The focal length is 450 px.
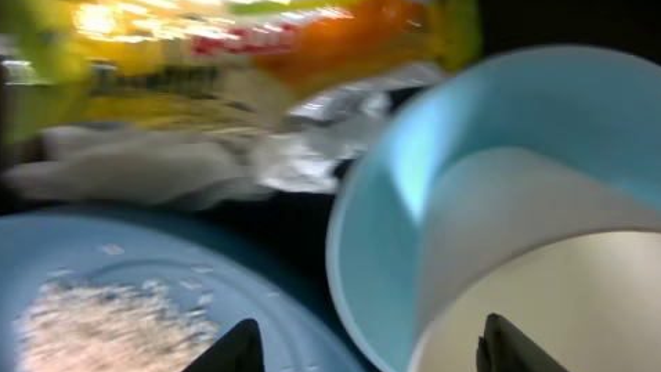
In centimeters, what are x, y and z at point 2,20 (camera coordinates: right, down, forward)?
(-9.3, -4.7, 13.5)

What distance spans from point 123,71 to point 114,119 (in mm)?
18

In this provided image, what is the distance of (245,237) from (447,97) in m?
0.092

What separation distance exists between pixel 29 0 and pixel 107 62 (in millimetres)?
25

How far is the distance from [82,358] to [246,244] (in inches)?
4.53

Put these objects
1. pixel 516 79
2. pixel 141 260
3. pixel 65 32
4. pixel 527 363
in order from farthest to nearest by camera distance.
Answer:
pixel 141 260 → pixel 65 32 → pixel 516 79 → pixel 527 363

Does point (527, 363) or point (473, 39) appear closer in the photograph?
point (527, 363)

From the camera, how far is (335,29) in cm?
13.3

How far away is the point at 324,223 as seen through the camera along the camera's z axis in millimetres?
181

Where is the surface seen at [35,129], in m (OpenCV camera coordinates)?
(-0.086, -0.017, 0.137)

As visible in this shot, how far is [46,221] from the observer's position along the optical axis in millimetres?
137

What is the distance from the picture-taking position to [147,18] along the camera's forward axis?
0.134 meters

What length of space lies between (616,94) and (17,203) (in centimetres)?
21.5

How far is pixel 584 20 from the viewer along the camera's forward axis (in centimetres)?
14.6

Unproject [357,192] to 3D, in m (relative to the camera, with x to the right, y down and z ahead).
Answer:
(0.008, 0.002, 0.127)

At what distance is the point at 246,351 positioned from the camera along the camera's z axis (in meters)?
0.095

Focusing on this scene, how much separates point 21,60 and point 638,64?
6.67 inches

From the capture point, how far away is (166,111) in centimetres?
13.0

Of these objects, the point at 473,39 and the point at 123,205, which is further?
the point at 123,205

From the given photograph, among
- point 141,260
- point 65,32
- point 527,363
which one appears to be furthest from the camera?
point 141,260

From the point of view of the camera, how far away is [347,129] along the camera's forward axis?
5.14 inches

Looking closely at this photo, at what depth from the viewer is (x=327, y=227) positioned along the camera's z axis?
0.181 meters

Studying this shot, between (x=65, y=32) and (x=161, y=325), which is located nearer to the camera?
(x=65, y=32)
